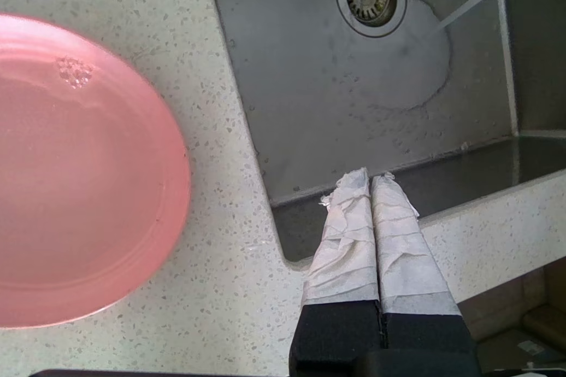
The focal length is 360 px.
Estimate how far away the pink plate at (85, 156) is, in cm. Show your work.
Actual size ≈ 18.2 cm
Endpoints: (85, 39), (85, 315)
Size in the image = 315 - 39 = 276 px
Distance from the camera = focal length * actual size / size in the image = 360 * 18.2 / 276 = 23.7 cm
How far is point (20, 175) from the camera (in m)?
0.24
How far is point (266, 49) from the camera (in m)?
0.50
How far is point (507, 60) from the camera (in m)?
0.61
